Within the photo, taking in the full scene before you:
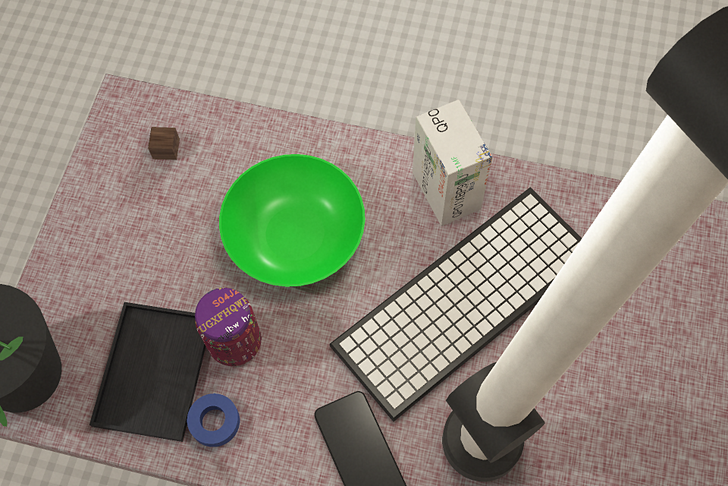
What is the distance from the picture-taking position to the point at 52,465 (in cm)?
181.4

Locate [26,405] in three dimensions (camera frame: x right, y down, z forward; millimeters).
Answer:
(-422, 203, 1198)

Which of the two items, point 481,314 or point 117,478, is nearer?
point 481,314

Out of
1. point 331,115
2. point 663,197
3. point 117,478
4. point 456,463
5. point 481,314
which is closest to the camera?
point 663,197

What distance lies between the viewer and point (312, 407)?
122.8 centimetres

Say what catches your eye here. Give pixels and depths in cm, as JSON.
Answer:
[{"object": "cube", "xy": [164, 143], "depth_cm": 134.8}]

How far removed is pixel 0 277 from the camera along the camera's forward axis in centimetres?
197.2

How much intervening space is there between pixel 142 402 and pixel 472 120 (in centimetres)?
112.3

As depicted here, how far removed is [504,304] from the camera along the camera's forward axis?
4.141ft

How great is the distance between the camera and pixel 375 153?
1.376 meters

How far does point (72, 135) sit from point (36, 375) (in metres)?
1.076

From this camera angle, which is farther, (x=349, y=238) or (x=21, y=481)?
(x=21, y=481)

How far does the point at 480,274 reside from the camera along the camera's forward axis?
1280 mm

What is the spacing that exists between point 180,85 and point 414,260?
1042 millimetres

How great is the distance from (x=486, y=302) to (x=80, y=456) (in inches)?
21.90

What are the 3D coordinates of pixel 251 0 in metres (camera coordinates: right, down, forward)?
(-0.264, -0.567, 2.244)

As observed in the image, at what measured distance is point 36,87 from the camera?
2.156 metres

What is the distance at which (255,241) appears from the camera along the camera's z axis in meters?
1.315
